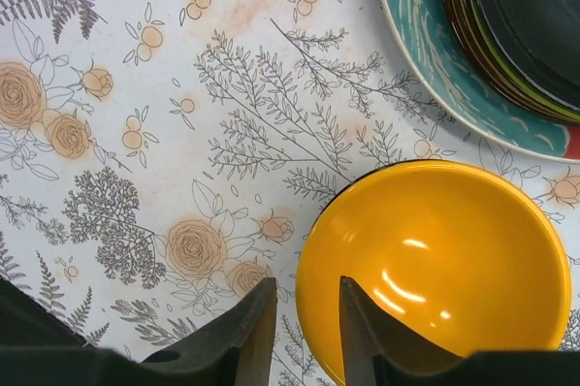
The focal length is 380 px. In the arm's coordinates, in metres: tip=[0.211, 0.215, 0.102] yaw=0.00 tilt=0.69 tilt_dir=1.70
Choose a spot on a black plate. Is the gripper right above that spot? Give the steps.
Black plate: at (561, 44)
Spot straight below the gripper: (313, 270)
Offset right in the image ≈ 0.099 m
Offset up in the image ≈ 0.094 m
Image right, in the arm's axes = (cos(yaw), sin(yaw)) = (cos(0.00), sin(0.00)) = (1.000, 0.000)
Image up, in the arm's axes = (-sin(yaw), cos(yaw)) = (0.000, 1.000)
Move = offset right × image right + offset up × image up = 0.099 × (1.000, 0.000) + 0.094 × (0.000, 1.000) = (0.099, 0.094) m
Goal = tip + move = (0.211, 0.215) + (0.099, 0.094) = (0.310, 0.309) m
Length of the move = √(0.099² + 0.094²) = 0.137 m
Lined up (within 0.02 m)? 0.137 ≥ 0.02, so no
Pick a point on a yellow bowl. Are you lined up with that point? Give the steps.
Yellow bowl: at (453, 251)
Spot straight below the gripper: (313, 270)
Offset right in the image ≈ 0.067 m
Offset up in the image ≈ 0.003 m
Image right, in the arm's axes = (cos(yaw), sin(yaw)) = (cos(0.00), sin(0.00)) = (1.000, 0.000)
Image up, in the arm's axes = (-sin(yaw), cos(yaw)) = (0.000, 1.000)
Move = offset right × image right + offset up × image up = 0.067 × (1.000, 0.000) + 0.003 × (0.000, 1.000) = (0.067, 0.003) m
Goal = tip + move = (0.211, 0.215) + (0.067, 0.003) = (0.278, 0.218) m
Length of the move = √(0.067² + 0.003²) = 0.067 m
Lined up (within 0.02 m)? 0.067 ≥ 0.02, so no
